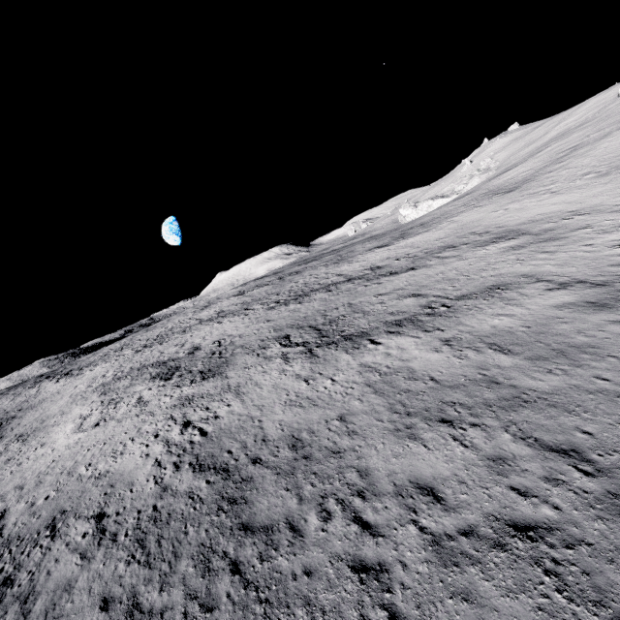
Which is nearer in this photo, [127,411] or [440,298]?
[440,298]

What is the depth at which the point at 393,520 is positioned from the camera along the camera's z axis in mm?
8719

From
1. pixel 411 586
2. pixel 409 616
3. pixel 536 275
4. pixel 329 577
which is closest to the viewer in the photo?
pixel 409 616

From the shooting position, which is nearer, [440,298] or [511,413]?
[511,413]

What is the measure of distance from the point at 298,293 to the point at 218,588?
115ft

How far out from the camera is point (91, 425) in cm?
2441

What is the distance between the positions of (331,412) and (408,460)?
4.51 meters

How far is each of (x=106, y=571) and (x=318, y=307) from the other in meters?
24.2

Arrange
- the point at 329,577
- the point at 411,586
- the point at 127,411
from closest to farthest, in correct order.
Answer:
the point at 411,586
the point at 329,577
the point at 127,411

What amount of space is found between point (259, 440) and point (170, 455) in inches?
194

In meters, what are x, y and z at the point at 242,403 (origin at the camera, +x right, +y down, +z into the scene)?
(-3.89, 5.40, 17.92)

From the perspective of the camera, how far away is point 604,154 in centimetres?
3778

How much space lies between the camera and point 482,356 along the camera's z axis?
14.5 m

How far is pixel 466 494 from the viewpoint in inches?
344

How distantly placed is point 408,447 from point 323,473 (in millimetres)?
3175

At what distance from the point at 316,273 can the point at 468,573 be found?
47.8 m

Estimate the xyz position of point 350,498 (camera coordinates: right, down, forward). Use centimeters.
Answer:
(127, 596, 981)

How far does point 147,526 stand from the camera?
11500mm

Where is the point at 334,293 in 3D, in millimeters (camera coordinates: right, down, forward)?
(2754, -1890, 34562)

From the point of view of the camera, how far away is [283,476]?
1159 centimetres

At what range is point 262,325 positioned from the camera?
32.8 metres

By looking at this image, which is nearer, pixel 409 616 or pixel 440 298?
pixel 409 616

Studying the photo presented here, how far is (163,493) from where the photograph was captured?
12.9 meters
